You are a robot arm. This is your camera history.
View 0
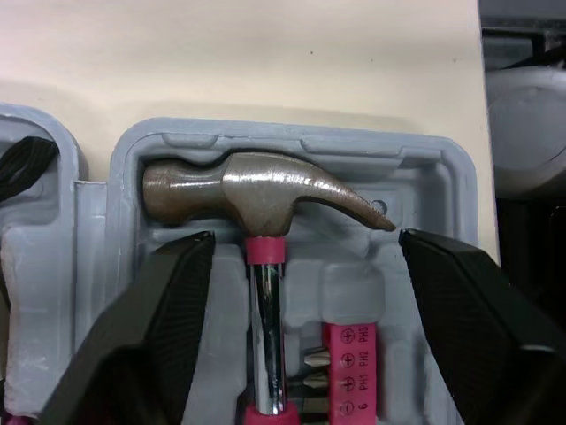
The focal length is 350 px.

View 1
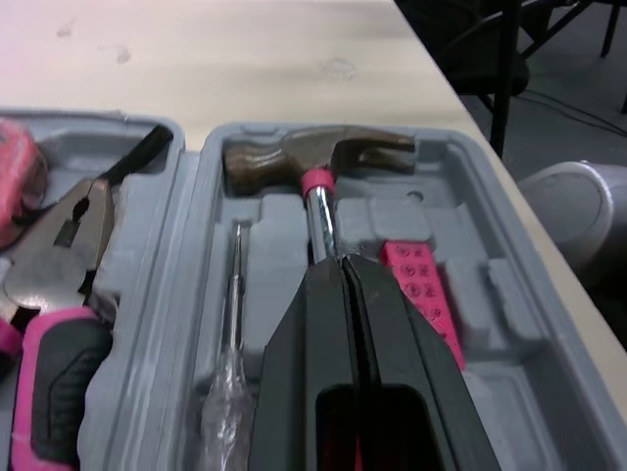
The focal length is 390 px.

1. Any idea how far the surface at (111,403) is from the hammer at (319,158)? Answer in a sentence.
A straight line from the surface at (111,403) to the hammer at (319,158) would be 10.7 centimeters long.
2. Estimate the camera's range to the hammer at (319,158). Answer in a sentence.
The distance from the camera to the hammer at (319,158) is 15.4 centimeters.
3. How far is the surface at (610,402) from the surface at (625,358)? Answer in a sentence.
Measured in 3D, the distance from the surface at (610,402) to the surface at (625,358) is 3.8 centimeters.
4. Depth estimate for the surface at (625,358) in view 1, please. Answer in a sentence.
The estimated depth of the surface at (625,358) in view 1 from the camera is 12.5 centimeters.
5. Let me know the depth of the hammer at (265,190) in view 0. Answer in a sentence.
Measured from the camera, the hammer at (265,190) in view 0 is 10.6 centimeters away.
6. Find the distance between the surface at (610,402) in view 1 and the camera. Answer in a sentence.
The camera is separated from the surface at (610,402) in view 1 by 9.8 centimeters.
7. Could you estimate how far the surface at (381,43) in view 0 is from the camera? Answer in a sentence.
The surface at (381,43) in view 0 has a depth from the camera of 13.8 centimeters.
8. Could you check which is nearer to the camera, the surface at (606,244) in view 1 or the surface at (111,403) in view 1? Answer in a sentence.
Between the surface at (111,403) in view 1 and the surface at (606,244) in view 1, the nearer to the camera turns out to be the surface at (111,403) in view 1.
